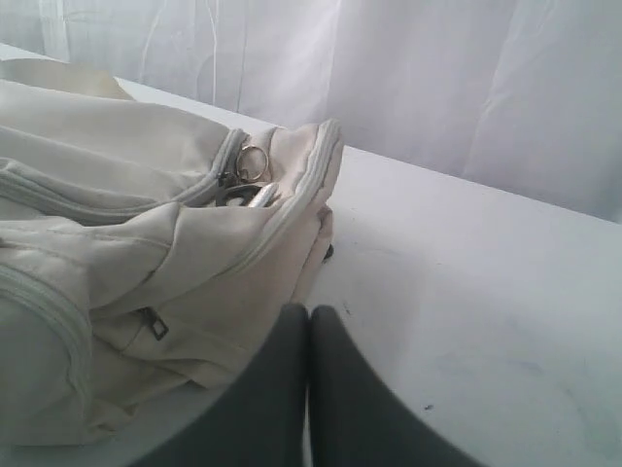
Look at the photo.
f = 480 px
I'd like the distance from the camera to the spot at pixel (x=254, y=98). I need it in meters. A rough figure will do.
about 0.89 meters
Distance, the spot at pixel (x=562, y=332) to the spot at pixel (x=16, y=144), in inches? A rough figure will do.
about 18 inches
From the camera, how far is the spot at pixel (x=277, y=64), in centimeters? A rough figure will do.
about 84 centimeters
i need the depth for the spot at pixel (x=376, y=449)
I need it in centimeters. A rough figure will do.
about 6 centimeters
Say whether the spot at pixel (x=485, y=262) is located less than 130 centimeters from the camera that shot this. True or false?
true
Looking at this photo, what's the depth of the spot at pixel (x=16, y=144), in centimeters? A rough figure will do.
about 30 centimeters
